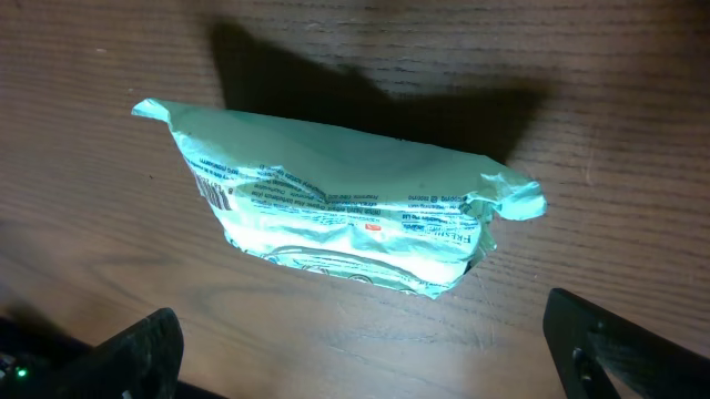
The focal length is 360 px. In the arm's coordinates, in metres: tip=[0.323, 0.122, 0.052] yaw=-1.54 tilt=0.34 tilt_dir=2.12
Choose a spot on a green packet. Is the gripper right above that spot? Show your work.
Green packet: at (344, 203)
Spot straight below the gripper: (380, 251)
Offset right in the picture ≈ -0.010 m
Offset up in the picture ≈ 0.020 m
Picture right, in the arm's axes = (cos(yaw), sin(yaw)) = (cos(-1.54), sin(-1.54)) = (0.031, -1.000)
Picture up, in the arm's axes = (-sin(yaw), cos(yaw)) = (1.000, 0.031)
Move = offset right * picture right + offset up * picture up = -0.010 * (0.031, -1.000) + 0.020 * (1.000, 0.031) = (0.020, 0.011) m
New position = tip + move = (0.323, 0.122) + (0.020, 0.011) = (0.343, 0.133) m
Length of the move = sqrt(0.020^2 + 0.011^2) = 0.023 m
Lined up (within 0.02 m)? 0.023 >= 0.02, so no
